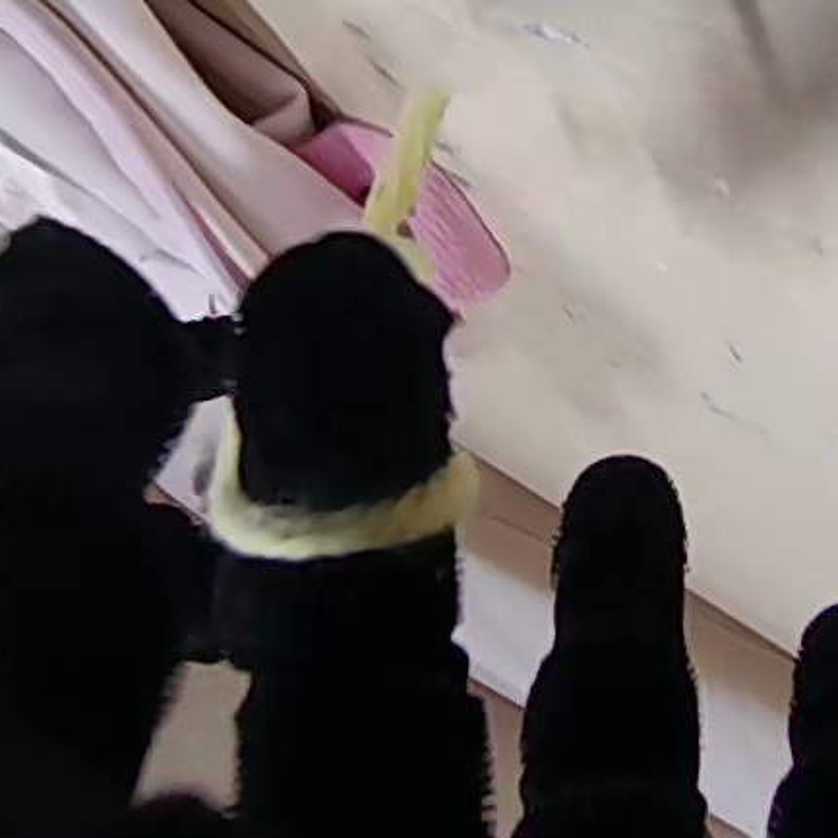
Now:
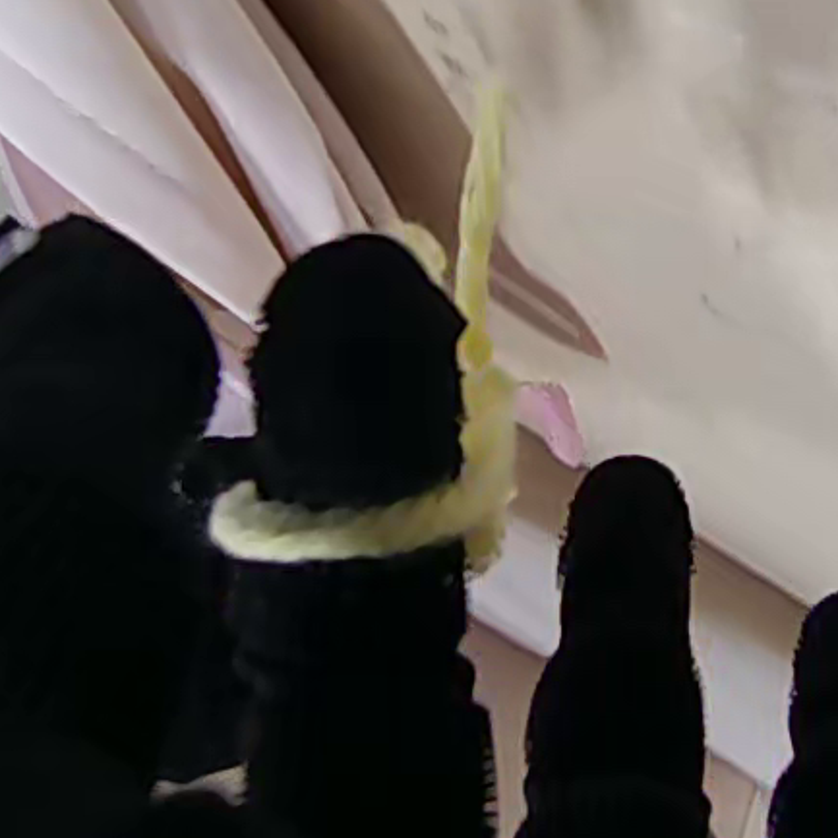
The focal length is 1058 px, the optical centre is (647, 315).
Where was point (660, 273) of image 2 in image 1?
[660, 369]
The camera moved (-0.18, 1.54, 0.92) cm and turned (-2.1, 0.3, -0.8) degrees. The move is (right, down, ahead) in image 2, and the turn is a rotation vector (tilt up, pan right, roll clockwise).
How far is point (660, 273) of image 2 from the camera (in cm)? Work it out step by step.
Same point in image 1: (660, 369)
Lens distortion: small
With the camera's turn undone = (660, 369) rotated by (2.1, -0.3, 0.8) degrees = (654, 330)
Parallax in y = 330 - 273 = 57 px
Pixels from centre = 330 - 315 = 15 px
Depth = (focal length * move down - pixels from centre * move ahead) / parallax = (1058 * 1.54 - 15 * 0.92) / 57 = (1629.32 - 13.8) / 57 = 1615.52 / 57 = 28.3 cm
